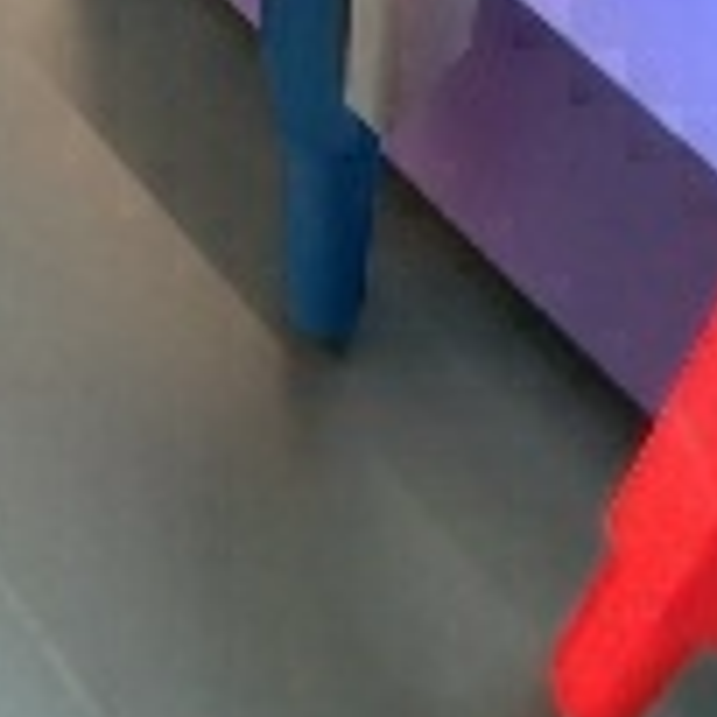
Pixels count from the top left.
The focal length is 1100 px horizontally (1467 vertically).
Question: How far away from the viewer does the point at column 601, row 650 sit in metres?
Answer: 0.163

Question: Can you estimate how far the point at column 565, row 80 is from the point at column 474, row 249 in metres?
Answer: 0.049

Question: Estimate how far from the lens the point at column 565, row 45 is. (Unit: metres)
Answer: 0.168

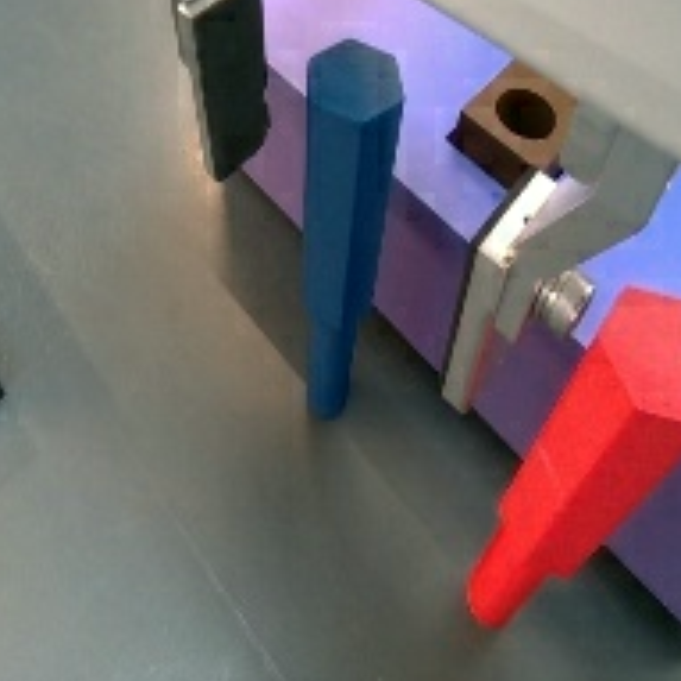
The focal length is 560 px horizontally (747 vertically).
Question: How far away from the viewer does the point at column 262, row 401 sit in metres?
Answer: 0.199

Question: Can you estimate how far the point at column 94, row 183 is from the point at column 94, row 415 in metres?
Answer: 0.090

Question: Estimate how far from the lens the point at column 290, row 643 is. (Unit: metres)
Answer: 0.162

